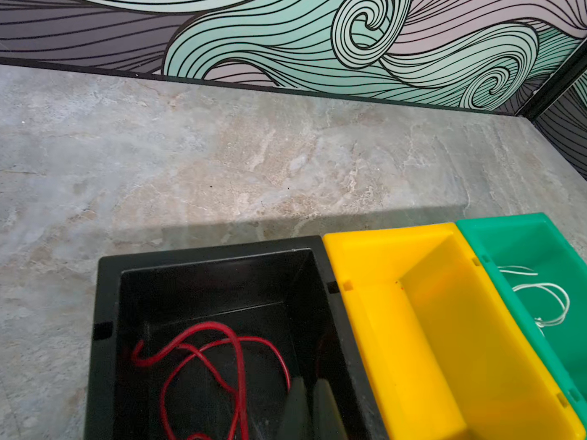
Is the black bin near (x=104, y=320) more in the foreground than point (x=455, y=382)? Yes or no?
Yes
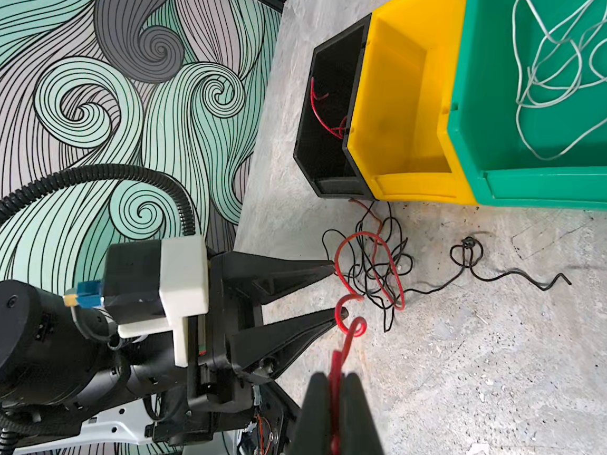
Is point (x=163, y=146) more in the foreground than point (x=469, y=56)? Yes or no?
No
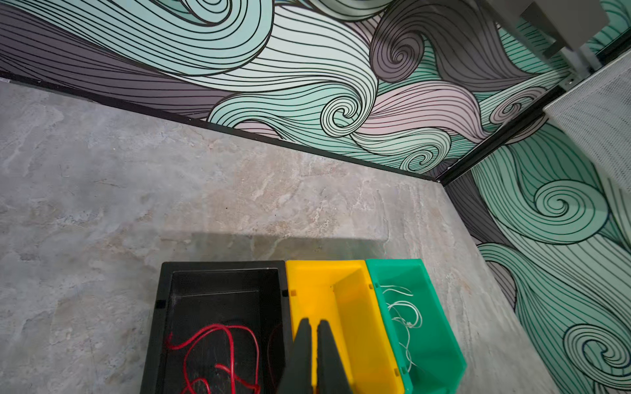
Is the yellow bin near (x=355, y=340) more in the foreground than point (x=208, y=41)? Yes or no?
Yes
